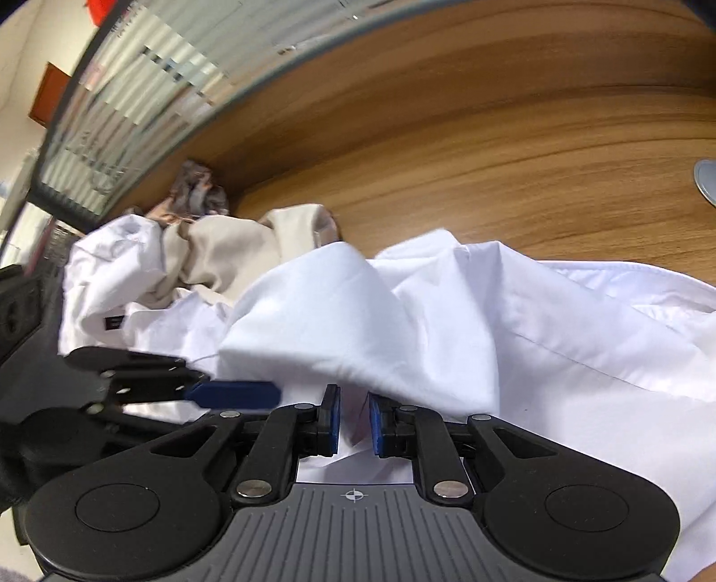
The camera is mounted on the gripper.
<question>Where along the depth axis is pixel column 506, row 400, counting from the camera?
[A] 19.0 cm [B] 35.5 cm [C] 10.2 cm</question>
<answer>A</answer>
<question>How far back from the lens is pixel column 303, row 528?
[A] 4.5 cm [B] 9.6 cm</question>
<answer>A</answer>
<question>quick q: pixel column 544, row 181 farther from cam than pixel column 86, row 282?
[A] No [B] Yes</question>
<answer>A</answer>
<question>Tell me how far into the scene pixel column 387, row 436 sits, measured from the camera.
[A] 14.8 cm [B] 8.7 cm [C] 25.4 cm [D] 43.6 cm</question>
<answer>B</answer>
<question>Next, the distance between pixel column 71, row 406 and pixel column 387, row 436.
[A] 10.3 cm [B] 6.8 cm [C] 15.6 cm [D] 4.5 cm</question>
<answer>C</answer>
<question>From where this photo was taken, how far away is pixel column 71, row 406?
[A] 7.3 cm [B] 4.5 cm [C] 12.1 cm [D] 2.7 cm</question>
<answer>C</answer>
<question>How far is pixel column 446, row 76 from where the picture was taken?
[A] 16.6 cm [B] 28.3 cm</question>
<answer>B</answer>
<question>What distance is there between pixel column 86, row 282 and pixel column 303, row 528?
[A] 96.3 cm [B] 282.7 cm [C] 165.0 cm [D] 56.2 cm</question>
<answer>D</answer>
